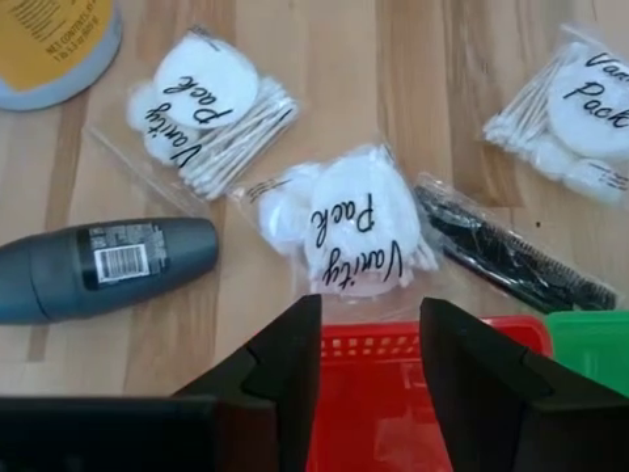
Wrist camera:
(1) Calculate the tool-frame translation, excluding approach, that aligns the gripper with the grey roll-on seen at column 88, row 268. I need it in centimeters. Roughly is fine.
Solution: Left: 12 centimeters, down: 3 centimeters
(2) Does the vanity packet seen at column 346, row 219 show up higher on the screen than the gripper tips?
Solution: Yes
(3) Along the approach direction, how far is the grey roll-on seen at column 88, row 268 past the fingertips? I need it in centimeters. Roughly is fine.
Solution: 8 centimeters
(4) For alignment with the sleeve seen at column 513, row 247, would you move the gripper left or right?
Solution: Right
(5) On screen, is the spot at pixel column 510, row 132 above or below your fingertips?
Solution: Above
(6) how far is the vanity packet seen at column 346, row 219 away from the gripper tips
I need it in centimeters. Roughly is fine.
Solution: 10 centimeters
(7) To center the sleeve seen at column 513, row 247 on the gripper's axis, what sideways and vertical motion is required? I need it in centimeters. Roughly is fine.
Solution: Right: 9 centimeters, down: 3 centimeters
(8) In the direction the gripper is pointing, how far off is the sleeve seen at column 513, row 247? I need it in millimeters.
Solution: 125 millimeters
